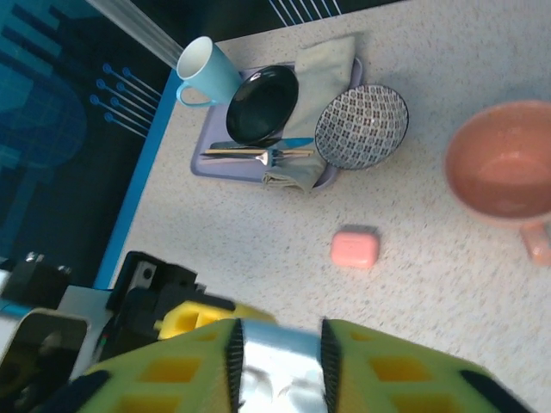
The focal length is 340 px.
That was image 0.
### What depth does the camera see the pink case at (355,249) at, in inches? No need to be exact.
around 16 inches

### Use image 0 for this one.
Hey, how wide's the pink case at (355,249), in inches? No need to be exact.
around 2 inches

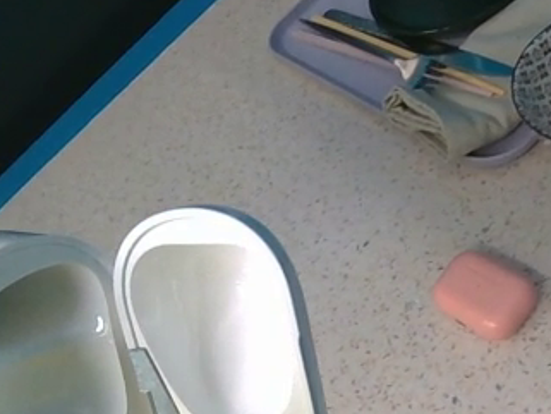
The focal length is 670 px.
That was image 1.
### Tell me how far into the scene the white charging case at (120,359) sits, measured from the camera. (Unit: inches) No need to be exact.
around 3 inches

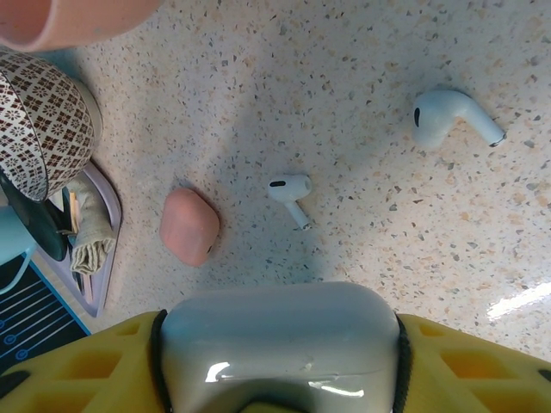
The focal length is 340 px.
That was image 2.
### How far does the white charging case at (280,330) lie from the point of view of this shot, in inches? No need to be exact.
around 3 inches

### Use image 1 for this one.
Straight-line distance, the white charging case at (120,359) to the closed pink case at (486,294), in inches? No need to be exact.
around 13 inches

